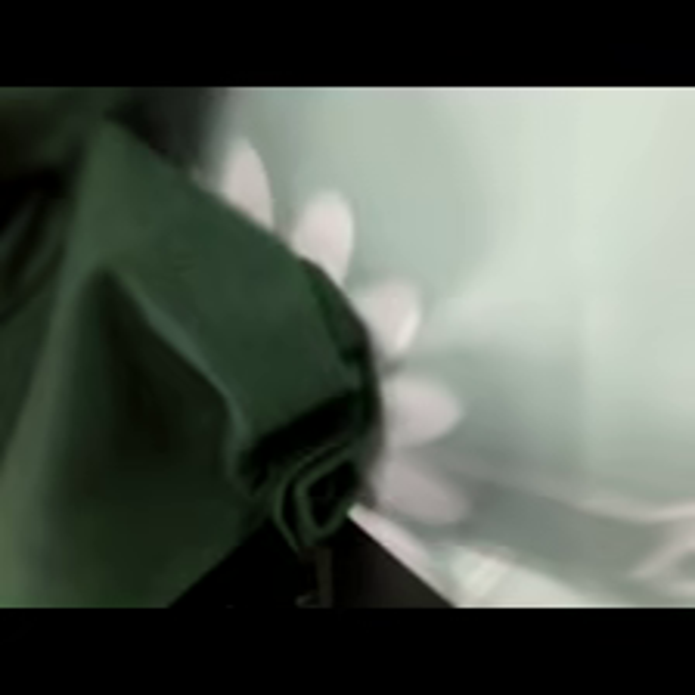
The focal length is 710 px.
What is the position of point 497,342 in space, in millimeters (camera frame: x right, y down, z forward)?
(34, -7, 122)

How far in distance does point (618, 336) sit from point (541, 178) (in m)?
0.026

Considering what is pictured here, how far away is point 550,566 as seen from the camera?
13.9 centimetres

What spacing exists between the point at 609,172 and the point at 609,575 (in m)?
0.073

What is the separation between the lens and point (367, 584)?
13.7cm

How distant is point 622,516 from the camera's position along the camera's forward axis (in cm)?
12.3

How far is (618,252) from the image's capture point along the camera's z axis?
3.99 inches

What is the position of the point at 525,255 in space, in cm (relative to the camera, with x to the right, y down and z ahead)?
(3.5, -2.0, 11.1)

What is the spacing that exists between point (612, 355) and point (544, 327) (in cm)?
1.1

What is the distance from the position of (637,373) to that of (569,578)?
48mm

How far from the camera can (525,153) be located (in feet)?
0.340

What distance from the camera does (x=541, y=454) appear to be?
0.418 feet

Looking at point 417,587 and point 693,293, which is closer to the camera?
point 693,293

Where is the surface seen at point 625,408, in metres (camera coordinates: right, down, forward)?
(0.051, 0.003, 0.113)

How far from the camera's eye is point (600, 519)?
0.126 meters

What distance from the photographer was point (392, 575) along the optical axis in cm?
14.2

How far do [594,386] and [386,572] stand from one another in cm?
5.6

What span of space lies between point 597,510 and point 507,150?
0.064 metres

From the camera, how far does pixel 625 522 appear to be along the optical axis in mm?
123
